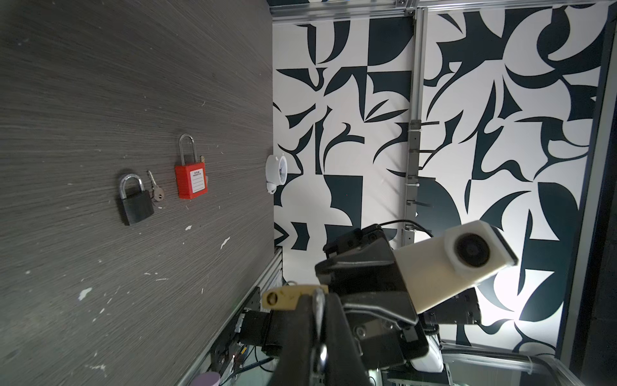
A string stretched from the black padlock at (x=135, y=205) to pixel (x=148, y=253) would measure 0.07 m.
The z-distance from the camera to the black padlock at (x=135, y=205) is 0.24 m.
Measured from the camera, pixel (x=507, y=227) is 0.67 m away.
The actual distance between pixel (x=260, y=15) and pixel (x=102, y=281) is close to 0.61 m.
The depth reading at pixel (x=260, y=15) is 0.56 m.
